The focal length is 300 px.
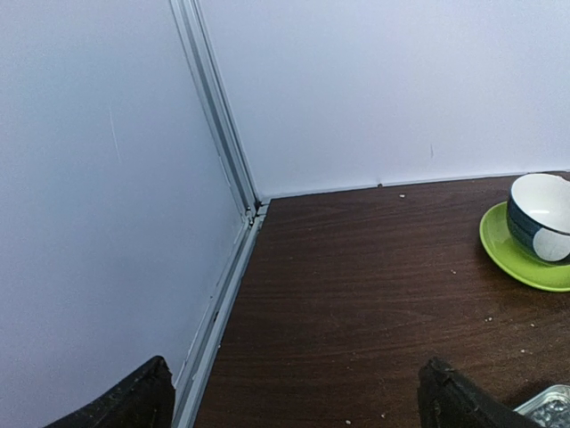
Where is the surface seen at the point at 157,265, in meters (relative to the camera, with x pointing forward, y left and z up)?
(0.278, 0.135, -0.042)

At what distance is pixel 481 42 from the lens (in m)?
0.322

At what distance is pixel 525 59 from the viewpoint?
314 millimetres

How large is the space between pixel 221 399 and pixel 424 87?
459mm

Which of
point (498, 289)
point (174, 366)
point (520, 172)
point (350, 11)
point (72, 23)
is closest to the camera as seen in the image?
point (72, 23)

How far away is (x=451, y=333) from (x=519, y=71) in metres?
0.405

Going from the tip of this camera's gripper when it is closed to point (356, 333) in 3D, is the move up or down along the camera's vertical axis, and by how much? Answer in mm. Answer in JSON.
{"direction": "down", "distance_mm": 45}

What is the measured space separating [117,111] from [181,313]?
21.7 cm

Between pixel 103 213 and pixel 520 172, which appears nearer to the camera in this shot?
pixel 103 213

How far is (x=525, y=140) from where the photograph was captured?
15.08 inches

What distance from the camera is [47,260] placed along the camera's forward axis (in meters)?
0.158

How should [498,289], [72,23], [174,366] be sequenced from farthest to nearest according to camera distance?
1. [174,366]
2. [498,289]
3. [72,23]

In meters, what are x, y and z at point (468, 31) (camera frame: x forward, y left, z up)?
(0.319, -0.252, 0.274)

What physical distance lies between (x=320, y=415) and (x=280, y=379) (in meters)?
0.048

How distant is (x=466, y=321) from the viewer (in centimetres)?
22.7

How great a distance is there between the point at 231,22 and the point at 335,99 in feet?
0.643

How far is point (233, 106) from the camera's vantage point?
44.3 centimetres

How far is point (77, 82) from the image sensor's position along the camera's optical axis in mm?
188

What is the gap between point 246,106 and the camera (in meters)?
0.441

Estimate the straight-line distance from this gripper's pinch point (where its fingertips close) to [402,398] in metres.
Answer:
0.149

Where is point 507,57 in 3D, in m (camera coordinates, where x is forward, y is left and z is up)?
(0.322, -0.322, 0.248)

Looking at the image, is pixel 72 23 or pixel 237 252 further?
pixel 237 252

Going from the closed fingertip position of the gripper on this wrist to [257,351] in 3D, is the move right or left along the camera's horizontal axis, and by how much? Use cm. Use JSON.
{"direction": "left", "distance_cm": 3.3}

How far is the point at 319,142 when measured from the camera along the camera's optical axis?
456 millimetres

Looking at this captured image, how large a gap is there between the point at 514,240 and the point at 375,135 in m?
0.260

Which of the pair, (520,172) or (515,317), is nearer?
(515,317)

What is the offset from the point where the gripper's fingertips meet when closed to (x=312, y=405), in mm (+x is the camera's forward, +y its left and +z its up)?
(110, -14, -88)
